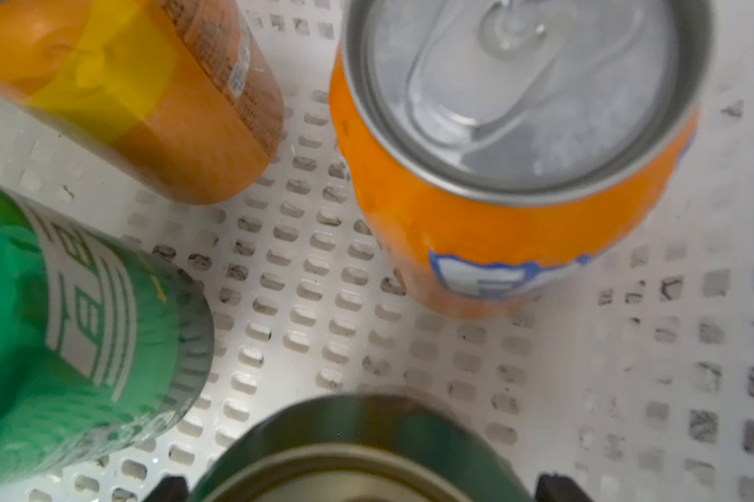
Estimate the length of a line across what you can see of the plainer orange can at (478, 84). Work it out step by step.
True size: about 5.1 cm
Opposite edges: (339, 55), (695, 130)
Size in the image = sqrt((695 - 339)^2 + (130 - 55)^2) = 364 px
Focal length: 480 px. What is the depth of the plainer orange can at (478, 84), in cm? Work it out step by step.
Depth = focal length * true size / size in the image = 480 * 5.1 / 364 = 6.7 cm
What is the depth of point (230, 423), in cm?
17.9
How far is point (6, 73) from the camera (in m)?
0.101
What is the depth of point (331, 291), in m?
0.185
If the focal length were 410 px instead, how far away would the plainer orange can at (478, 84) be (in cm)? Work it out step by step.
Depth = focal length * true size / size in the image = 410 * 5.1 / 364 = 5.7 cm
